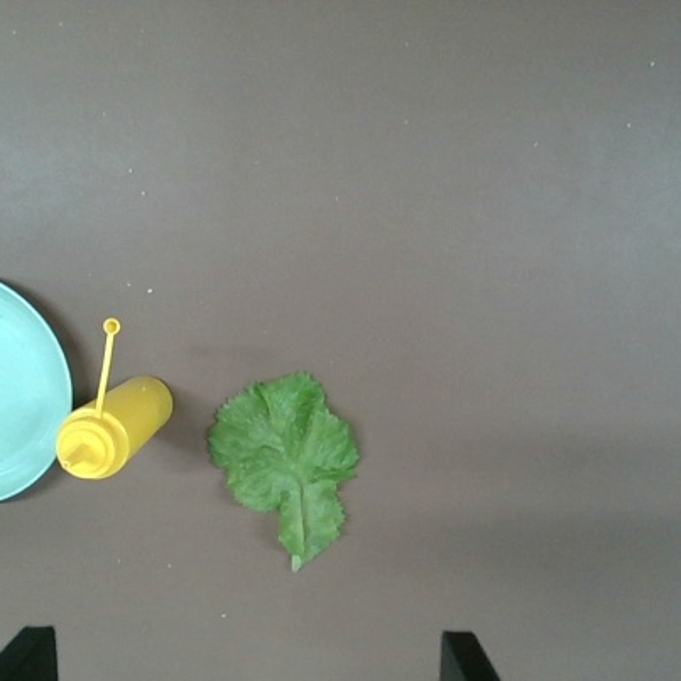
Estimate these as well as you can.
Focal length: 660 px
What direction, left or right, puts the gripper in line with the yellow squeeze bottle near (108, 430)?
Left.
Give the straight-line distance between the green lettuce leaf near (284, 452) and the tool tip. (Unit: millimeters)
388 millimeters.
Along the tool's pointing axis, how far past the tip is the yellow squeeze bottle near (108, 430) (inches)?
10 inches.
